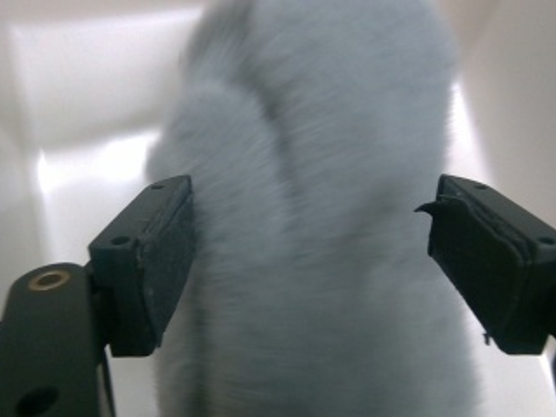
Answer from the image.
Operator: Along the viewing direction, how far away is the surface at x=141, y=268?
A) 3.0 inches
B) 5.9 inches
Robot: A
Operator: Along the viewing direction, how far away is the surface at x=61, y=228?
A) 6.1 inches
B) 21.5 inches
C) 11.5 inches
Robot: A
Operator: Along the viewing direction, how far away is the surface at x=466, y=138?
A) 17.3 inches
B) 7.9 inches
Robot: B
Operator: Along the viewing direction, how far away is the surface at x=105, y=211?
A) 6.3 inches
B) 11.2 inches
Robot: A
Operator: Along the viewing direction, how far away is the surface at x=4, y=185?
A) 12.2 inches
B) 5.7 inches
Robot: B
